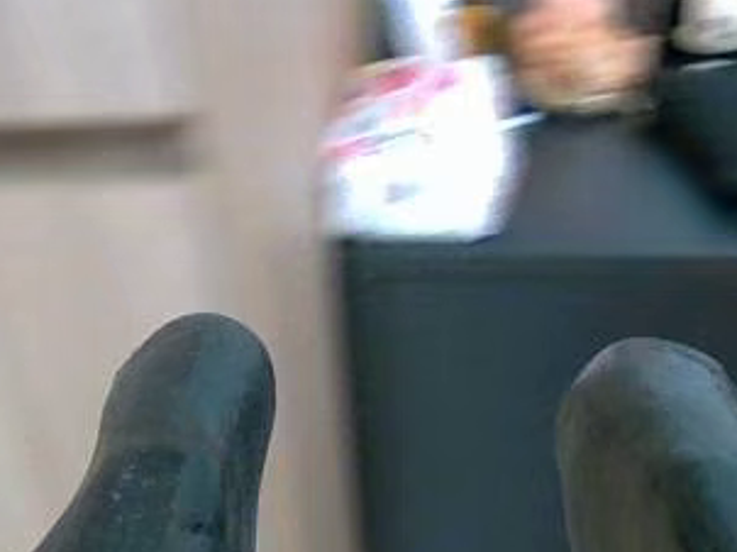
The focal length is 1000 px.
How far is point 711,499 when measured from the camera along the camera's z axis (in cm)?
7.0

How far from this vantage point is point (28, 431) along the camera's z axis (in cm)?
46.6

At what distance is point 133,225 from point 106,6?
3.49 inches

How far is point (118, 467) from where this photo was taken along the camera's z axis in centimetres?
7.2

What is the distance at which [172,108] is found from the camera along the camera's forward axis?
0.374 metres

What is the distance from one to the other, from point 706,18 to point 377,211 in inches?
14.84

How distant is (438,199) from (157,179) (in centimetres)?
22.7

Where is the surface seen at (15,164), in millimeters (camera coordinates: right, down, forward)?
(-139, -44, 391)

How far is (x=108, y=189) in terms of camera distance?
39.3cm

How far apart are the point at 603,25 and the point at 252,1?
0.403m

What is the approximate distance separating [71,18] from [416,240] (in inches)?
11.05

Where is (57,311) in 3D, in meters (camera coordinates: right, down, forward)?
(-0.135, 0.015, 0.427)

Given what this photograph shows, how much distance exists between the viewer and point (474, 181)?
576 millimetres

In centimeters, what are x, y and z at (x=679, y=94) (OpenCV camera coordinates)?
(21.5, -12.6, 70.4)

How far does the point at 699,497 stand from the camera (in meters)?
0.071

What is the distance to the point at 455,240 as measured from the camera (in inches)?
23.33

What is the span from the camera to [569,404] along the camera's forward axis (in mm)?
104
